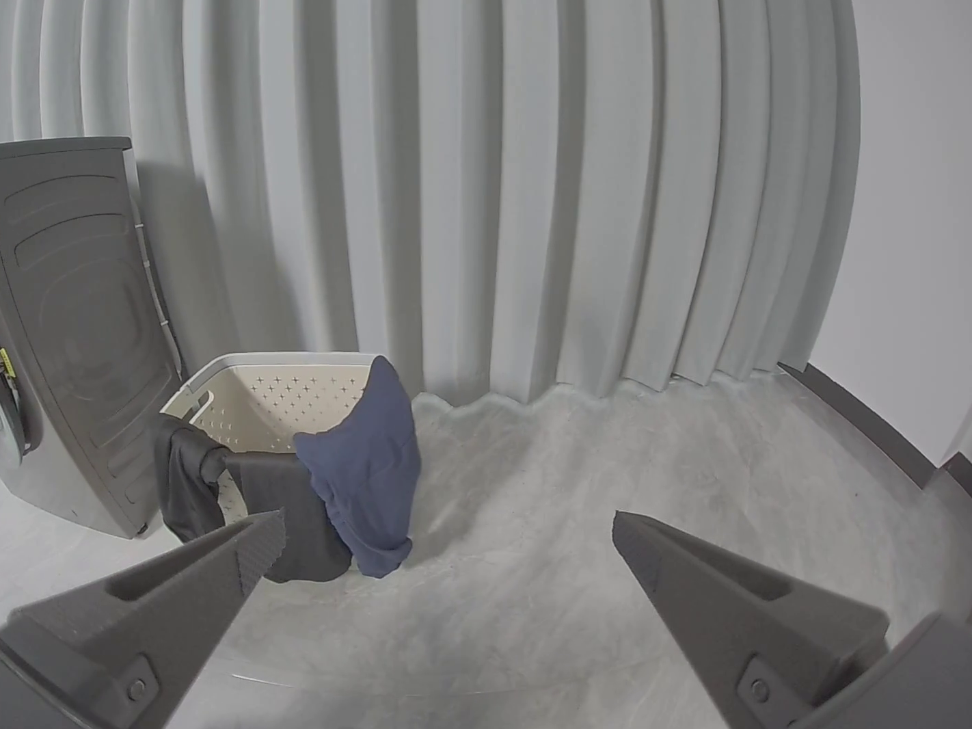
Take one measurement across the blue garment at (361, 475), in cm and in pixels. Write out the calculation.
Physical span ≈ 14.5 cm
Edges: (320, 496), (418, 447)
Apparent span = √((418 - 320)² + (496 - 447)²) = 110 px
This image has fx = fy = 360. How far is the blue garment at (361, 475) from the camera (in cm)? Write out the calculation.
Depth = focal length · physical span / apparent span = 360 · 14.5 / 110 = 47.5 cm
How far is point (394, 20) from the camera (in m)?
0.633
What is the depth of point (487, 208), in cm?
85.3
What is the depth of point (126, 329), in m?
0.637
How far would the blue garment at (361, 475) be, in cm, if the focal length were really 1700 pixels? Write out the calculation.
Depth = focal length · physical span / apparent span = 1700 · 14.5 / 110 = 224.1 cm
